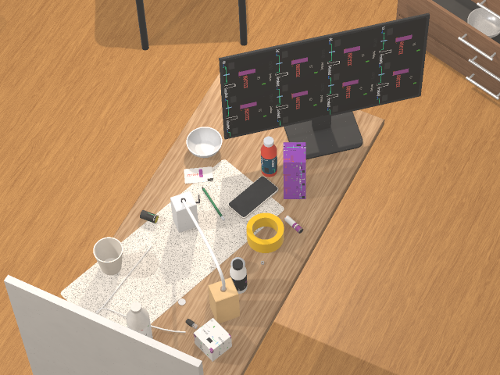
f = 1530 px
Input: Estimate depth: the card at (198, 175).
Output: 4.63 m.
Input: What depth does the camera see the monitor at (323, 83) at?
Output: 4.49 m.
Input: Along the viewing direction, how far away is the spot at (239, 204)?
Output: 4.56 m.
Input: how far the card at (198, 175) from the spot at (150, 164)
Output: 0.98 m.
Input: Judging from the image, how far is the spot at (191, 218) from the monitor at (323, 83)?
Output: 0.56 m.
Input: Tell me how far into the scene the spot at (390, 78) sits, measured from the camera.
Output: 4.56 m.
